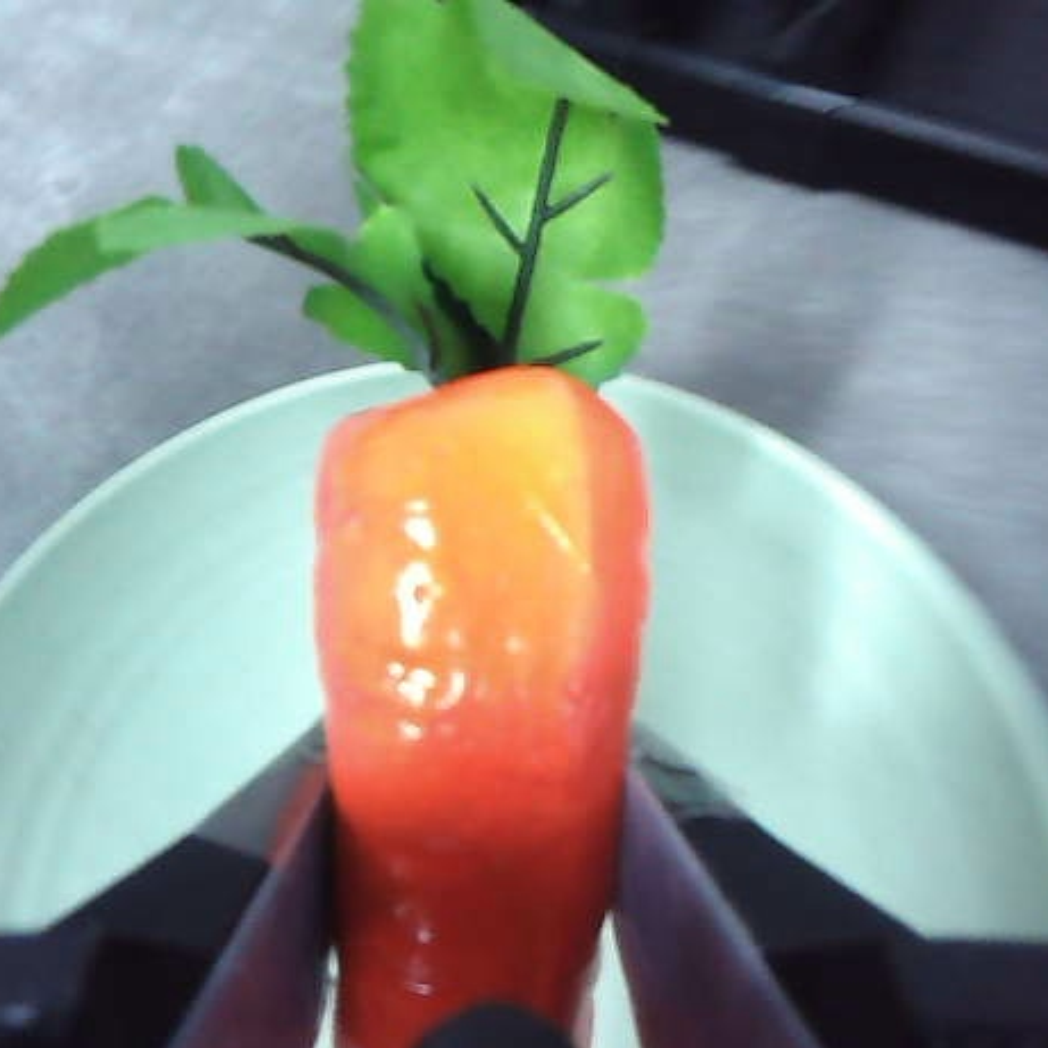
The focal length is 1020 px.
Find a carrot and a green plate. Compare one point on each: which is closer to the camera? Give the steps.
Carrot: pixel (483, 501), depth: about 10.0 cm
Green plate: pixel (132, 671), depth: about 21.5 cm
Depths: 10.0 < 21.5
Answer: carrot
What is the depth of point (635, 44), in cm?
23.3
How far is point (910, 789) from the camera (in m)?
0.175
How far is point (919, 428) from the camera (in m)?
0.207
